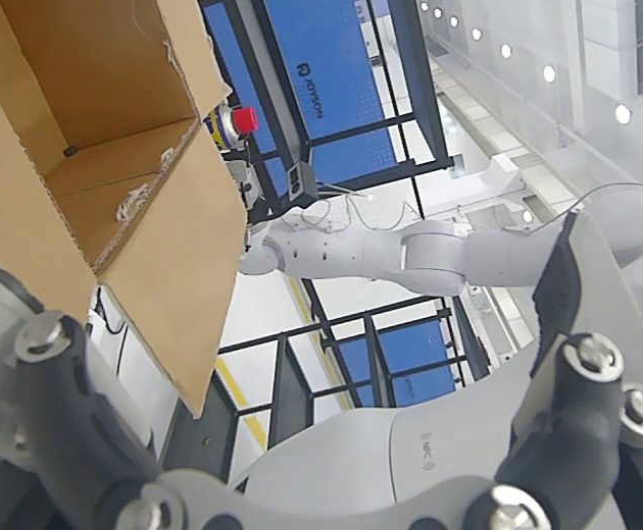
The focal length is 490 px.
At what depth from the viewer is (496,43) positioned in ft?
20.221

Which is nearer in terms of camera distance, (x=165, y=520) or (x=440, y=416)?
(x=165, y=520)

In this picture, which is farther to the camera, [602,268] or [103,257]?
[103,257]

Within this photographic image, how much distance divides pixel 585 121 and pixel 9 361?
632.4cm

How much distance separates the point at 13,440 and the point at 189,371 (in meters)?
0.264

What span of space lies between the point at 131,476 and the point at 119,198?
315mm

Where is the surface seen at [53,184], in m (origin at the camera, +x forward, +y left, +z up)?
(0.433, 0.242, 0.071)

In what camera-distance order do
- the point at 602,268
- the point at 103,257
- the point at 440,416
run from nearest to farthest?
1. the point at 602,268
2. the point at 103,257
3. the point at 440,416

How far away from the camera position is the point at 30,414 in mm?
76

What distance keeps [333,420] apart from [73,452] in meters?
0.568

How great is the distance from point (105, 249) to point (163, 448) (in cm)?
152.8

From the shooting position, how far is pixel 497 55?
6.190 meters

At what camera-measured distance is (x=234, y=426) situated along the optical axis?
6.724ft

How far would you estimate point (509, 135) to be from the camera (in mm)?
6220

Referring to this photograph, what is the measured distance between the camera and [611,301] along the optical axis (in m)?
0.101

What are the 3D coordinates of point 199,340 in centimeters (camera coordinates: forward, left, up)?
(37.1, 9.0, -5.5)

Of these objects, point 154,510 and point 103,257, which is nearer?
point 154,510

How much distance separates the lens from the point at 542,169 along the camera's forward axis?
5.775m

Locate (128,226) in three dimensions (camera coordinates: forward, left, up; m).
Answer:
(0.322, 0.127, 0.025)

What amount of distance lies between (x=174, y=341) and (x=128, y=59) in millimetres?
318

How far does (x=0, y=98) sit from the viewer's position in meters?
0.435

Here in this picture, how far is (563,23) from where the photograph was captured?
4.948 metres

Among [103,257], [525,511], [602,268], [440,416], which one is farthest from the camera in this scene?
[440,416]
